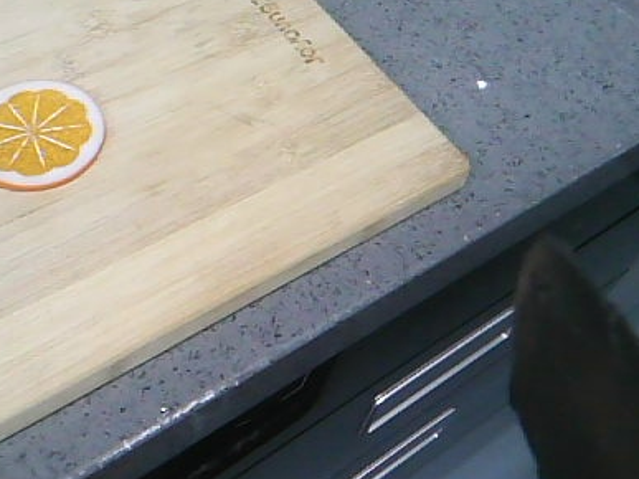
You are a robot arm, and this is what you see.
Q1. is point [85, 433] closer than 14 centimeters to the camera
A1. no

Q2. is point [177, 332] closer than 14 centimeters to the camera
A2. no

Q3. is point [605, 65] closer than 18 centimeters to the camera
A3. no

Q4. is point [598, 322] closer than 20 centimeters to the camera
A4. yes

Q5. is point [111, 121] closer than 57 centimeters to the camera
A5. yes

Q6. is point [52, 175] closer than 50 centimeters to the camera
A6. yes

